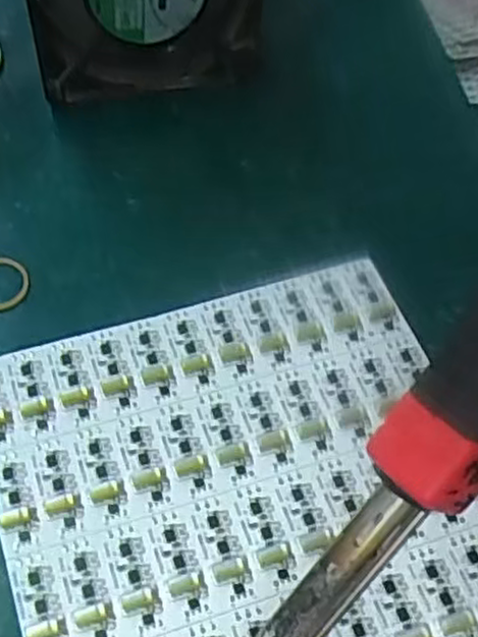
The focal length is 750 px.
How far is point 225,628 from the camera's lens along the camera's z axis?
265 mm

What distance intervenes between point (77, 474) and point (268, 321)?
11.4 cm

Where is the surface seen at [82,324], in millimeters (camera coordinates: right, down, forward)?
(-72, 3, 346)

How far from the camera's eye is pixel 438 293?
0.368 m

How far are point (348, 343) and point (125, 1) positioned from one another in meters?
0.205

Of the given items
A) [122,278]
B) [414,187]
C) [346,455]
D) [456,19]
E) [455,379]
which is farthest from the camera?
[456,19]

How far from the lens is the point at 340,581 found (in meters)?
0.212

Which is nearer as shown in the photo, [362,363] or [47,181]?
[362,363]

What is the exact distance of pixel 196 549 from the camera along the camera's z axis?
0.930 ft

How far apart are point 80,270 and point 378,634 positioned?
0.213 meters

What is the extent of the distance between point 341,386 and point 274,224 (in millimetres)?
105

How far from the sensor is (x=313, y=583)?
0.708 ft

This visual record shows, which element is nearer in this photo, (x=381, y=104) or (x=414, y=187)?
(x=414, y=187)

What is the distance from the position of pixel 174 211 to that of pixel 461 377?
226 mm

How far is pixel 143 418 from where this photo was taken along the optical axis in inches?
12.46

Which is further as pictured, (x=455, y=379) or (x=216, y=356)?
(x=216, y=356)

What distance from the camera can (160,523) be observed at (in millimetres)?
288

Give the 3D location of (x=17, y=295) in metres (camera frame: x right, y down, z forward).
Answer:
(-0.104, -0.010, 0.352)

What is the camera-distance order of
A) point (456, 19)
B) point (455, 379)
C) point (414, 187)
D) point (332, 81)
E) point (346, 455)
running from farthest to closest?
point (456, 19), point (332, 81), point (414, 187), point (346, 455), point (455, 379)

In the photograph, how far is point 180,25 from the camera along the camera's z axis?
0.412 m

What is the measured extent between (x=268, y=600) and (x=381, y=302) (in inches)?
6.05

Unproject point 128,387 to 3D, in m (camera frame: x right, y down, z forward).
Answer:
(-0.048, 0.030, 0.323)

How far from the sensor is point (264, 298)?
1.175 ft
